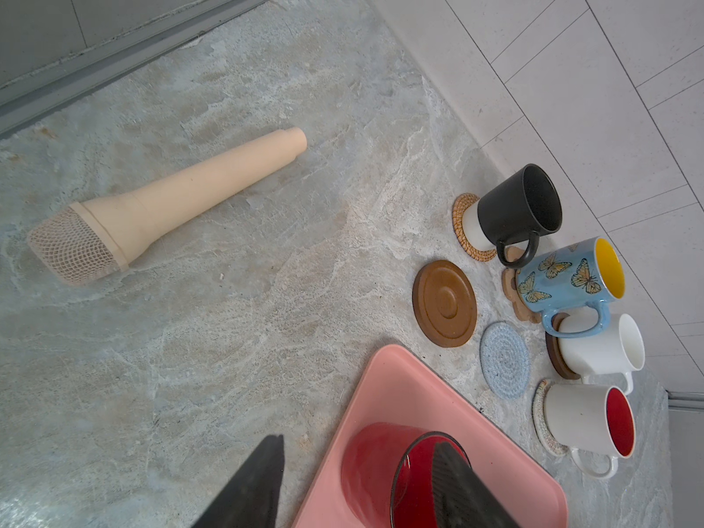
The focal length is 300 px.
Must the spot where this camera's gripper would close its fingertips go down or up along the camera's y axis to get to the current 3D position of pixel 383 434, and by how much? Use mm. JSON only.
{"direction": "down", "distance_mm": 89}

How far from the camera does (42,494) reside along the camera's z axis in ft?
0.60

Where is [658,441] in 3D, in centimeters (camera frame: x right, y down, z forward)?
(67.9, 36.7, 61.9)

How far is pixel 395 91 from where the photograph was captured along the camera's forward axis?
466mm

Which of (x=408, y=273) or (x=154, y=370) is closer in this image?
(x=154, y=370)

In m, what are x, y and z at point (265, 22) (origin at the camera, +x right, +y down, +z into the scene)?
(-0.104, -0.271, 0.375)

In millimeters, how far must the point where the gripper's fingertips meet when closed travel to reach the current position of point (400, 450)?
157

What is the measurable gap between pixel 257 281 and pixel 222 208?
73 millimetres

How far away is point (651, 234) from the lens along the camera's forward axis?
52.9 cm

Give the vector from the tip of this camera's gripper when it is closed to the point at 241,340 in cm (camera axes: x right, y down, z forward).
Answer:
(-10.0, 0.9, 17.4)

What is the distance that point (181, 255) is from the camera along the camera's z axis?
0.26 meters

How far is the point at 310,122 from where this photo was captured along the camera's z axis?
36.8 cm

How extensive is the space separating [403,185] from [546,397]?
37.6 cm

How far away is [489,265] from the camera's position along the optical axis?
47.3cm

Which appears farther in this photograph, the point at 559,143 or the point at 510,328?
the point at 559,143

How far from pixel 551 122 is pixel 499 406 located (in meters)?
0.44

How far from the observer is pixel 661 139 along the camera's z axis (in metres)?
0.44

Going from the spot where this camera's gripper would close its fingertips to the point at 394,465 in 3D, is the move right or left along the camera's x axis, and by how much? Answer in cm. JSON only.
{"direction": "right", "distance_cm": 3.1}

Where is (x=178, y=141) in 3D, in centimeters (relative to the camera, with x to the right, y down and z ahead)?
(-16.1, -10.6, 28.6)

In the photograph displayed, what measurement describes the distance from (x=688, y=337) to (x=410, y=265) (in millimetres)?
704

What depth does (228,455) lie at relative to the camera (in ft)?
0.78

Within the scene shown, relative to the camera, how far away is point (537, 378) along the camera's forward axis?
1.521 ft

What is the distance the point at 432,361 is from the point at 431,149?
304 mm

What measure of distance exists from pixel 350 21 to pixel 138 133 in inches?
13.60

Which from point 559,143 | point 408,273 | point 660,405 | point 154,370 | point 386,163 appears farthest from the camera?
point 660,405

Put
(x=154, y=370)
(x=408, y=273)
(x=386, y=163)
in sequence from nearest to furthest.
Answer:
(x=154, y=370) → (x=408, y=273) → (x=386, y=163)

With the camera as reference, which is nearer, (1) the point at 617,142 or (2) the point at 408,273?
(2) the point at 408,273
